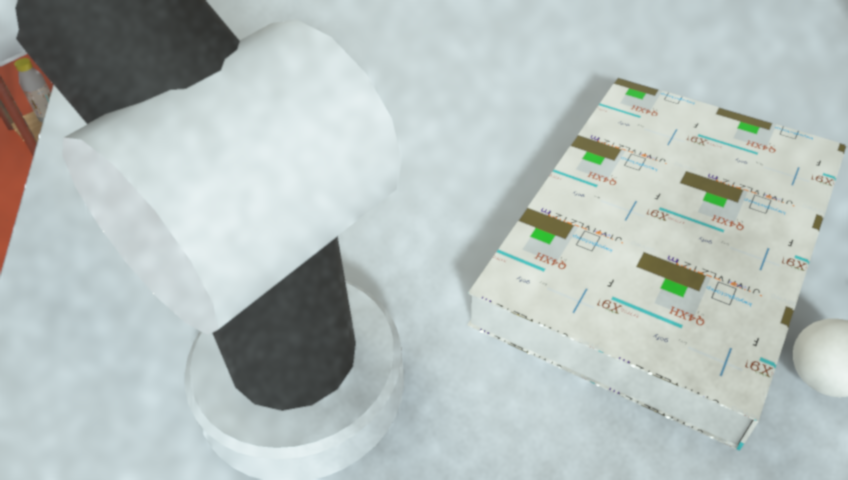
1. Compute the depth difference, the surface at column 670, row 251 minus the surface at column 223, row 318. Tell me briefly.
0.173m farther.
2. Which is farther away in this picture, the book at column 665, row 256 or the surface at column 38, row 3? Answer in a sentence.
That would be the book at column 665, row 256.
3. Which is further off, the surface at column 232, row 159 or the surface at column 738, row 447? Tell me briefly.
the surface at column 738, row 447
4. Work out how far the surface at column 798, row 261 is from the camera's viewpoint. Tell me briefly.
Roughly 0.434m from the viewpoint.
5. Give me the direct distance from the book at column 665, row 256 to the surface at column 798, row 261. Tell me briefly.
Just about 0.077m.
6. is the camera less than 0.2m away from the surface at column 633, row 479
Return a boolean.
false
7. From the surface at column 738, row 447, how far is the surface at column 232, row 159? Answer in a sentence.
The distance is about 0.303m.
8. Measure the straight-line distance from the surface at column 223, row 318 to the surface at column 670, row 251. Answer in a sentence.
I'd say 0.283m.
